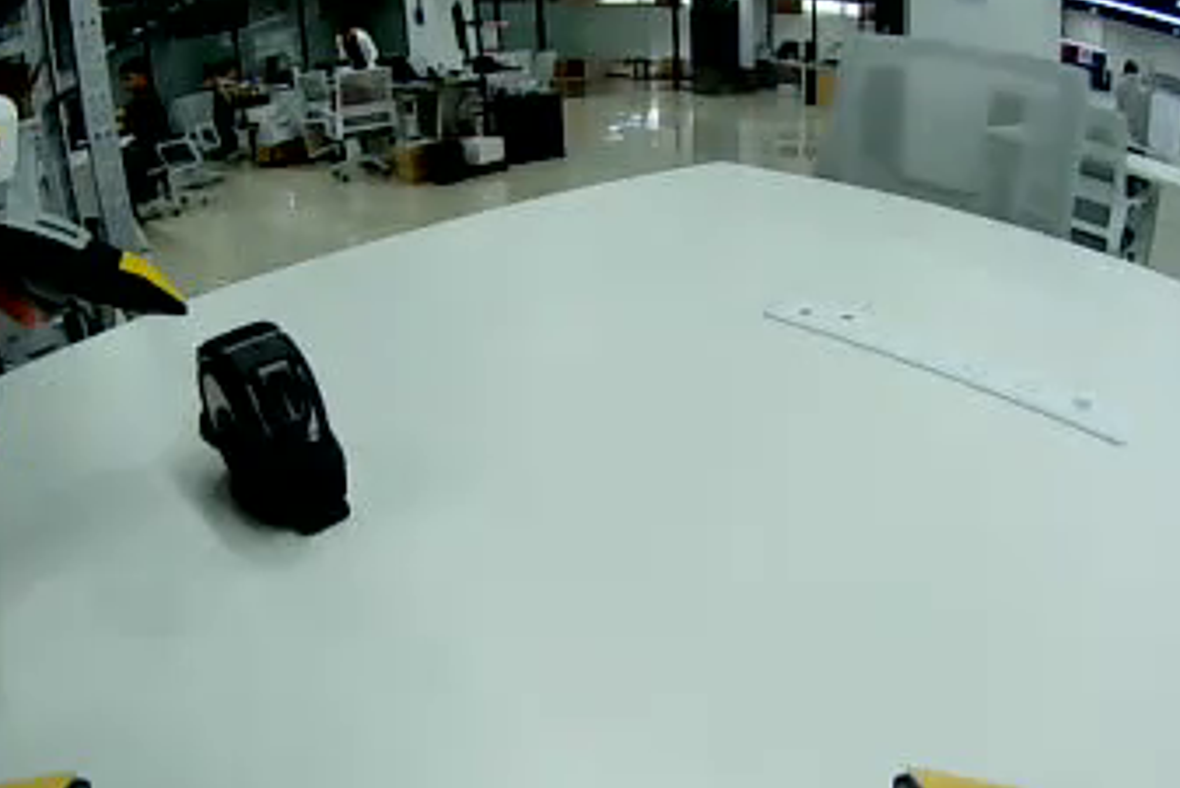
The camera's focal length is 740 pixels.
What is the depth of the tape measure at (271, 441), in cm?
36.1
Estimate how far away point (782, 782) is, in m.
0.21
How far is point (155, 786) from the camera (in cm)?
21.9
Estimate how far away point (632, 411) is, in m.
0.43
